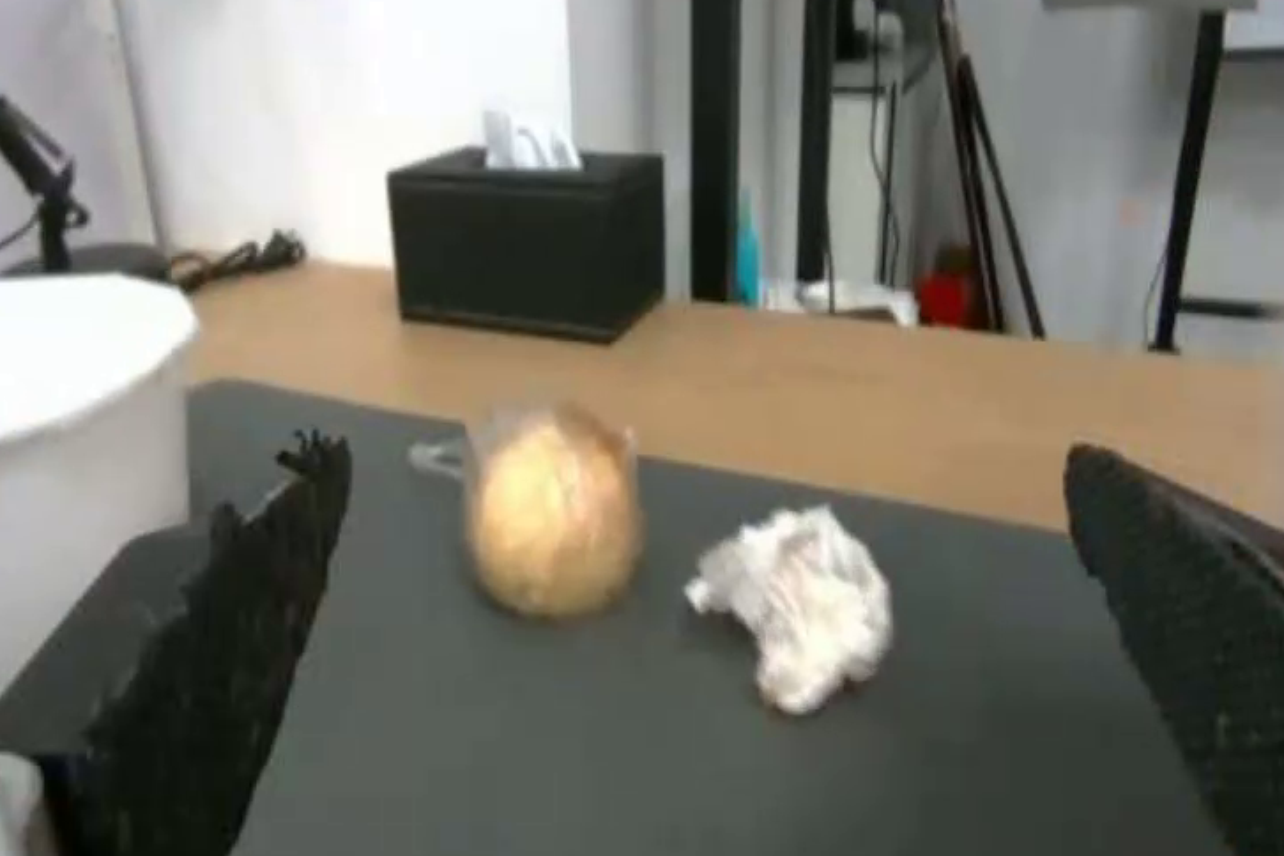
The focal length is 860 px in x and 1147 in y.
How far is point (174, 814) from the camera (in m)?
0.083
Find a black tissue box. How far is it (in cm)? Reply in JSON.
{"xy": [517, 250], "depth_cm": 67.7}
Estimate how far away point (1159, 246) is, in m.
2.571
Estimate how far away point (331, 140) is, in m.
0.877
